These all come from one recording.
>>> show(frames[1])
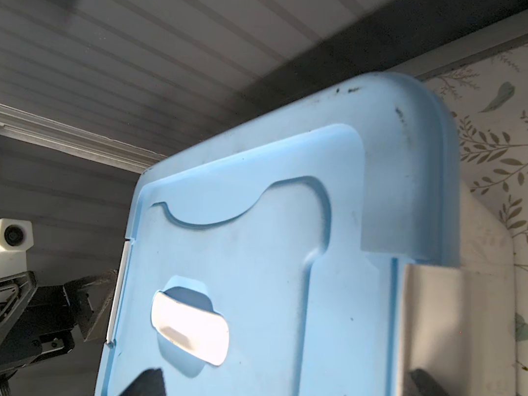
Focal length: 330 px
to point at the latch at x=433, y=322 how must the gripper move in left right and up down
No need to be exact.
right: 5 cm and up: 1 cm
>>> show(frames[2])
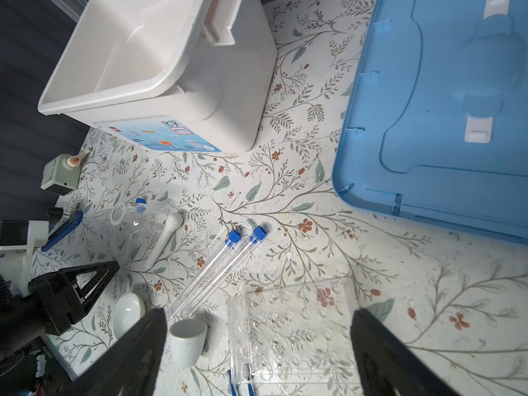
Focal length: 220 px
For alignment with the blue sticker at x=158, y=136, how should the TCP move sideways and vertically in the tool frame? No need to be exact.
left: 15 cm and up: 1 cm
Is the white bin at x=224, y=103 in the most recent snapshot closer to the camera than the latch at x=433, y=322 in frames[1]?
no
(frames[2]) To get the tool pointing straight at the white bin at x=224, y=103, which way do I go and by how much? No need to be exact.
left: 4 cm and up: 6 cm
